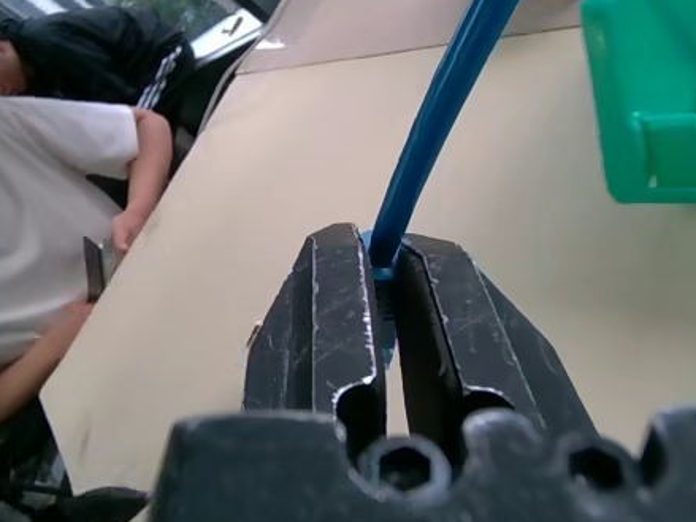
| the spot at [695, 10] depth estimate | 20.5 centimetres |
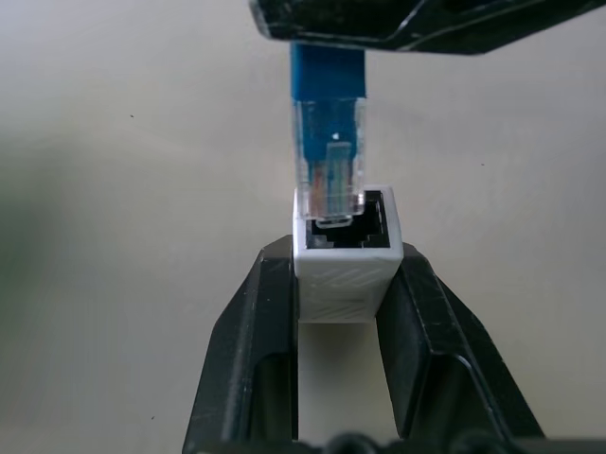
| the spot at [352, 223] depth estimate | 7.6 centimetres |
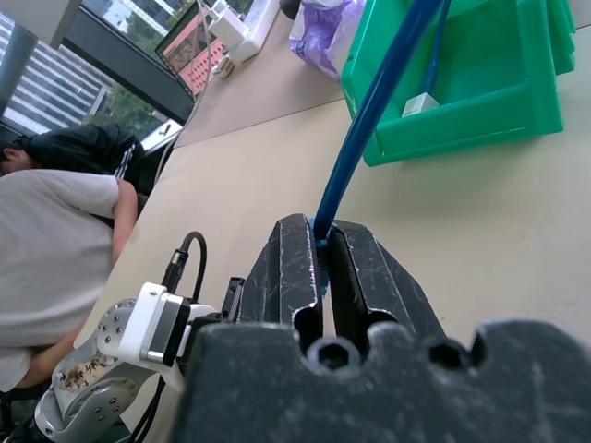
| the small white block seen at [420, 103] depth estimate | 26.1 centimetres |
